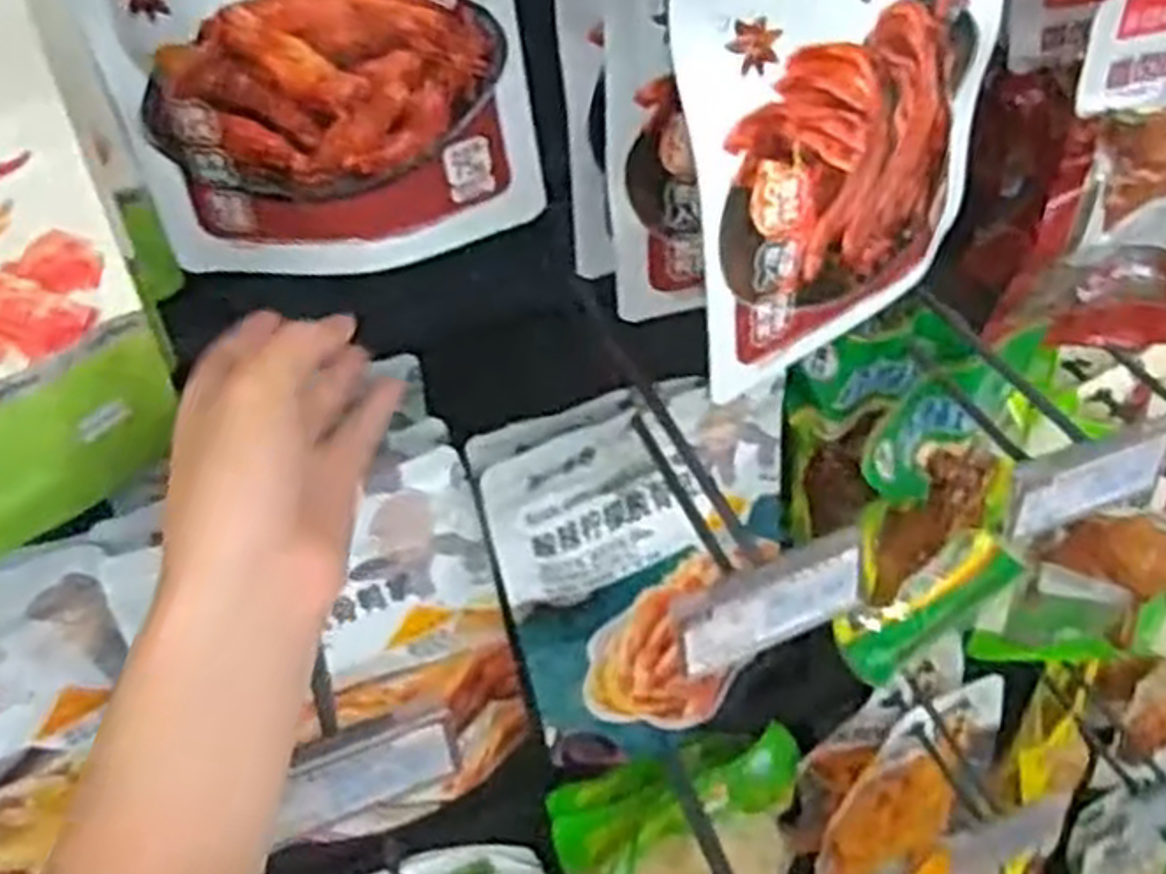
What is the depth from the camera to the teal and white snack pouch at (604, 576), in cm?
62.6
